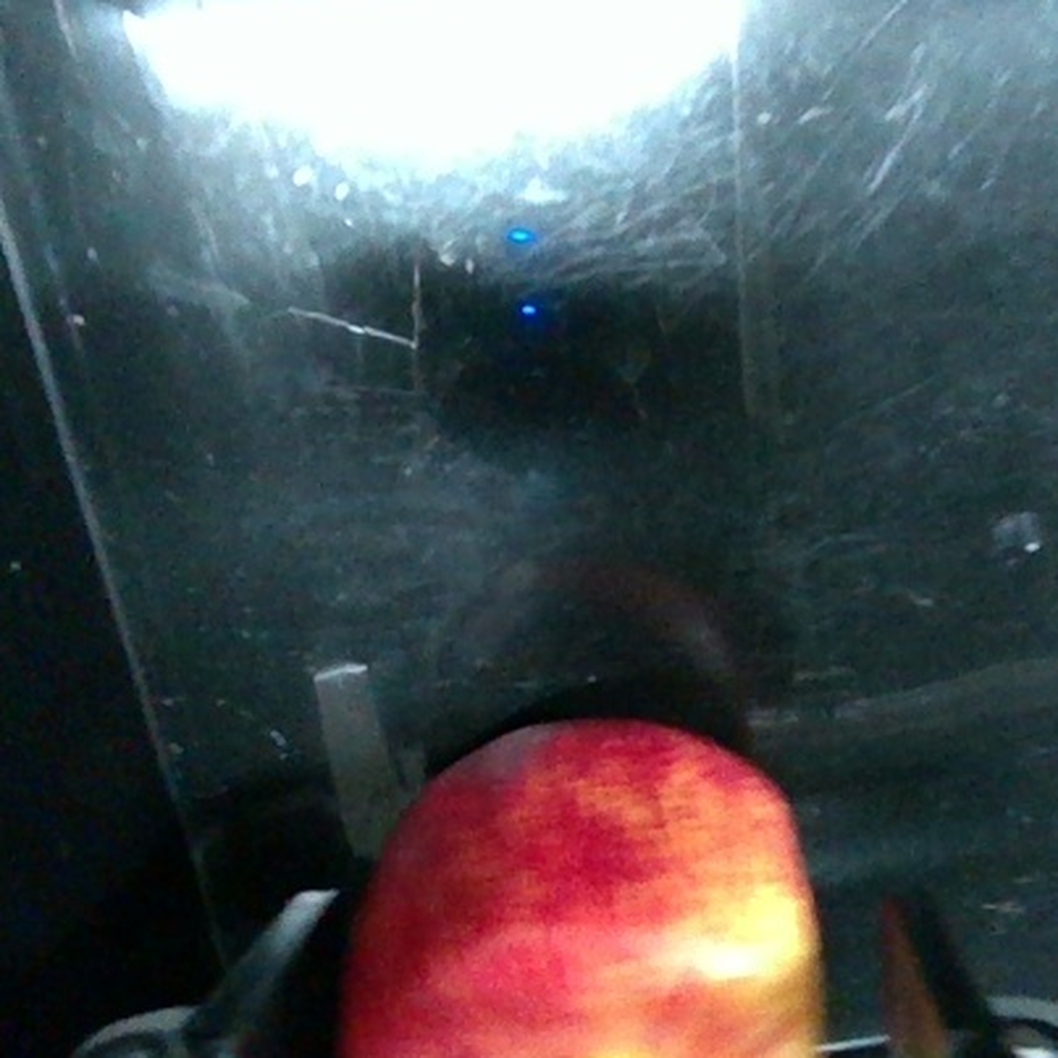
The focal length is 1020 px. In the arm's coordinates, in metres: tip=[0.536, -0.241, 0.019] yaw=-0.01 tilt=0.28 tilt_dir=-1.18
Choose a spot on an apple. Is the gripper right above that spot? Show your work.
Apple: at (589, 949)
Going straight down, the gripper lands at: (616, 921)
Offset right in the picture ≈ -0.004 m
Offset up in the picture ≈ 0.019 m, ignoring height (the point only appears below the landing spot because of the viewpoint)
Picture right, in the arm's axes = (cos(yaw), sin(yaw)) = (cos(-0.01), sin(-0.01)) = (1.000, -0.010)
Picture up, in the arm's axes = (-sin(yaw), cos(yaw)) = (0.010, 1.000)
Move = offset right * picture right + offset up * picture up = -0.004 * (1.000, -0.010) + 0.019 * (0.010, 1.000) = (-0.004, 0.019) m
New position = tip + move = (0.536, -0.241) + (-0.004, 0.019) = (0.532, -0.222) m
Distance to move = sqrt((-0.004)^2 + 0.019^2) = 0.019 m
Lined up (within 0.02 m)? 0.019 < 0.02, so yes
